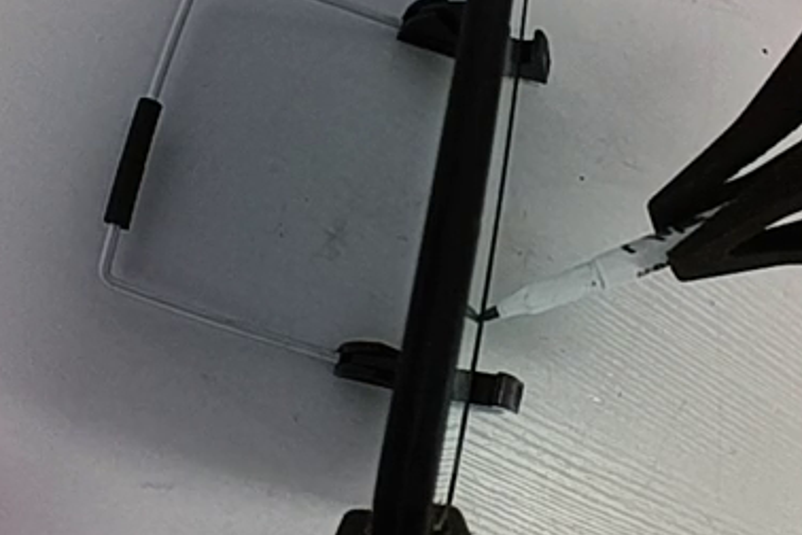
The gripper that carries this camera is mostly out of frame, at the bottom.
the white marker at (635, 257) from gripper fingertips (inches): 4.4
